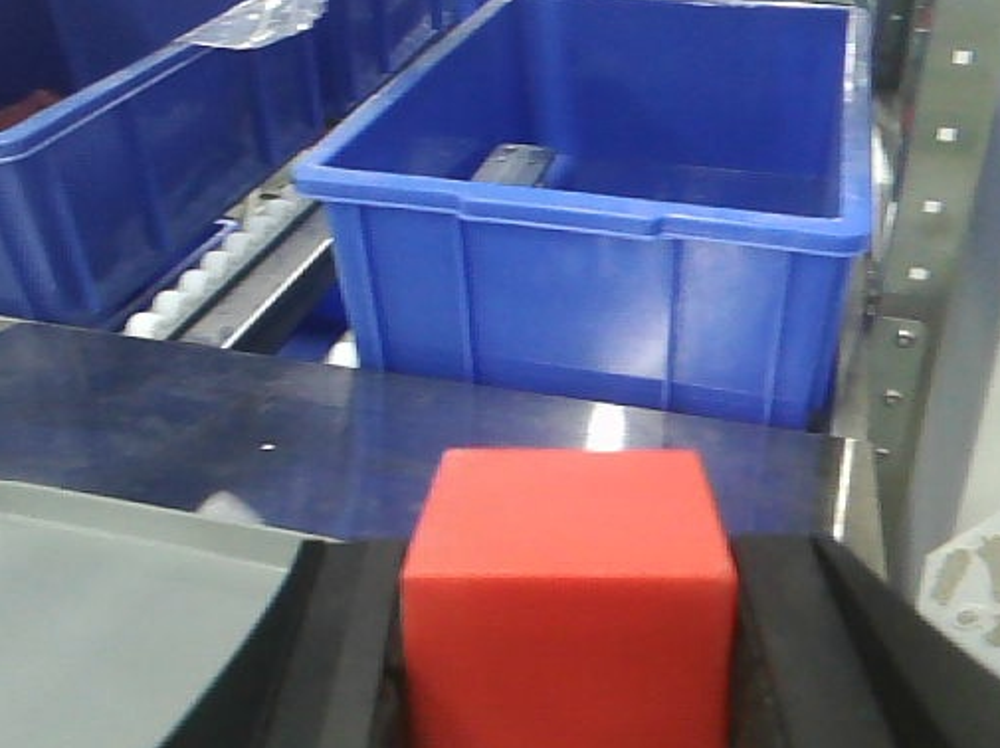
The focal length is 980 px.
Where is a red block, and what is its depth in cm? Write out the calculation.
Position in the image: (573, 618)
Edge pixels: (402, 648), (731, 648)
Size in pixels = 731 - 402 = 329 px
Physical size ≈ 3.3 cm
Depth = focal length × physical size / size in pixels = 980 × 3.3 / 329 = 9.8 cm
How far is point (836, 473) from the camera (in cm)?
56.9
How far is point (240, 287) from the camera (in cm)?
79.1
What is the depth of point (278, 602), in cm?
10.0
